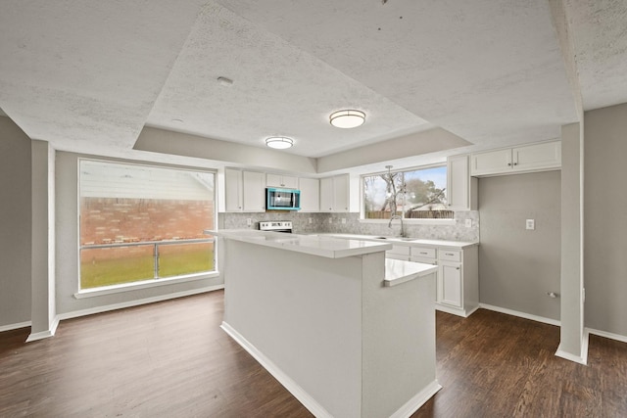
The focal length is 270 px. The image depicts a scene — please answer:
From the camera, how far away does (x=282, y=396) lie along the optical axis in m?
2.04

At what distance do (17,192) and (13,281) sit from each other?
1.10 m

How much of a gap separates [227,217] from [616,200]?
520cm

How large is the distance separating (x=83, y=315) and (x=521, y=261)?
5908 millimetres

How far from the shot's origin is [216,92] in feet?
8.34

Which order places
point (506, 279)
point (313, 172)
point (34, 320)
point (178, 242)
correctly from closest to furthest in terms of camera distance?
point (34, 320) → point (506, 279) → point (178, 242) → point (313, 172)

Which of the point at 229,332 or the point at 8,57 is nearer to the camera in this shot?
the point at 8,57

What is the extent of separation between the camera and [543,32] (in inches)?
48.9

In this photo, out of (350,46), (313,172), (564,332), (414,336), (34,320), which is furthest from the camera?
(313,172)

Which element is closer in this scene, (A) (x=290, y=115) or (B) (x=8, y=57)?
(B) (x=8, y=57)

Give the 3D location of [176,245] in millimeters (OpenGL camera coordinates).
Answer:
(-2269, -602, -4539)

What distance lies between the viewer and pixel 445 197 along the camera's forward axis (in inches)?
170

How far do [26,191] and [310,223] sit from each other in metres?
4.59

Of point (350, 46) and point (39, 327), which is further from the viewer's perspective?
point (39, 327)

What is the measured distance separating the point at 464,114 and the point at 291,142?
2.25m

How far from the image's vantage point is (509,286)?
370 cm

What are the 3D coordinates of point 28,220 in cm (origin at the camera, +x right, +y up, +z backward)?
(-359, -15, -344)

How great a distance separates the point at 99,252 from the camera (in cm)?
391

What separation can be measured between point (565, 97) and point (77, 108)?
3.67 meters

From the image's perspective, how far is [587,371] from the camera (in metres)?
2.32

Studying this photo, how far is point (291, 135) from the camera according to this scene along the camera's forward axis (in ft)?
12.9

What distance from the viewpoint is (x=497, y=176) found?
12.3ft

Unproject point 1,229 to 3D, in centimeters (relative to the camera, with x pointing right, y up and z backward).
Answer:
(-376, -25, -329)
